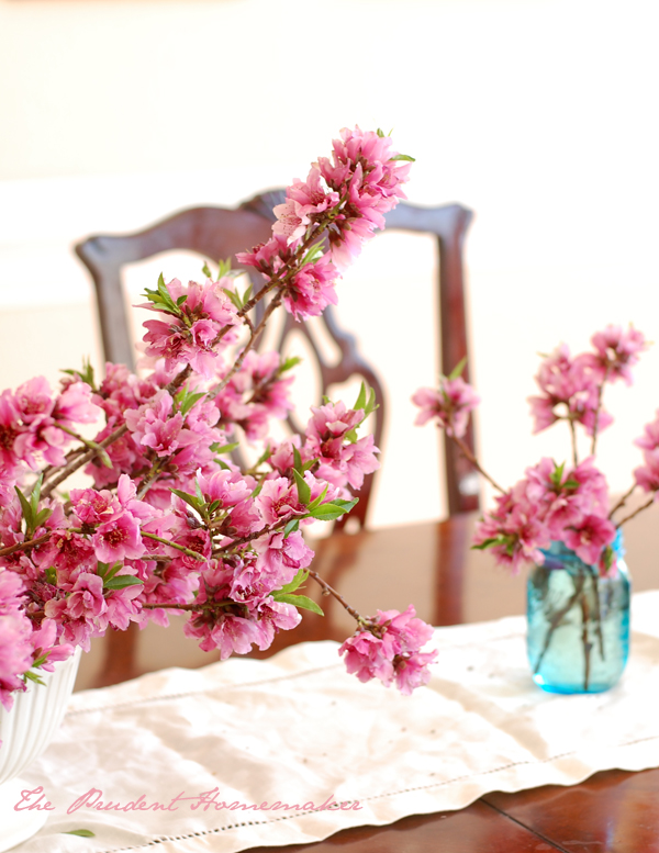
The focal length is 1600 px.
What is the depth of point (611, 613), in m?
1.280
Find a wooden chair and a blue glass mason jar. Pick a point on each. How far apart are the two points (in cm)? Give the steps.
Wooden chair: pixel (238, 238), depth ≈ 191.3 cm
Blue glass mason jar: pixel (577, 621), depth ≈ 127.9 cm
Difference across the image ≈ 48.7 cm
Depth difference = 191.3 - 127.9 = 63.4 cm
Total distance = √(difference across the image² + depth difference²) = √(48.7² + 63.4²) = 79.9 cm
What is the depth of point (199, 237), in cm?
189.3
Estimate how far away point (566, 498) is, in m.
1.218
